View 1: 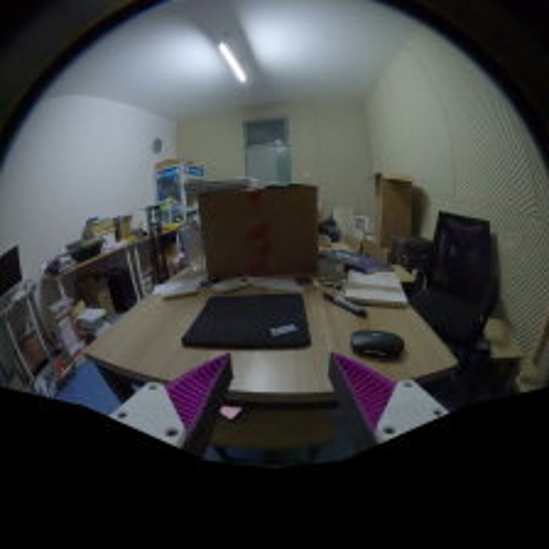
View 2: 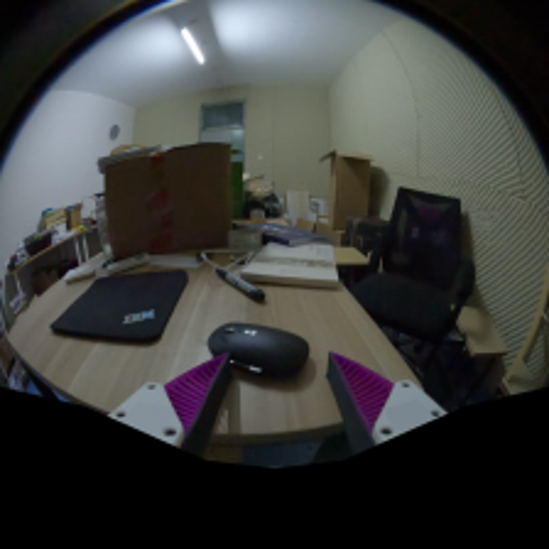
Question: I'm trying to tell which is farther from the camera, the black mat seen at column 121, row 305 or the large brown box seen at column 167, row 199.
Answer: large brown box

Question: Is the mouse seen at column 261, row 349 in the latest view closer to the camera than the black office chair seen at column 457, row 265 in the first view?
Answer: yes

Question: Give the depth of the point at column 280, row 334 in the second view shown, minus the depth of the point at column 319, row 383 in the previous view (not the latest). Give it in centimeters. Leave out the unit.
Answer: -8.0

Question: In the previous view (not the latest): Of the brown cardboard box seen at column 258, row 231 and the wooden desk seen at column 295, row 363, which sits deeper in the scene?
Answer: brown cardboard box

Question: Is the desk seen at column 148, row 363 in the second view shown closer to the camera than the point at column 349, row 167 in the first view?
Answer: yes

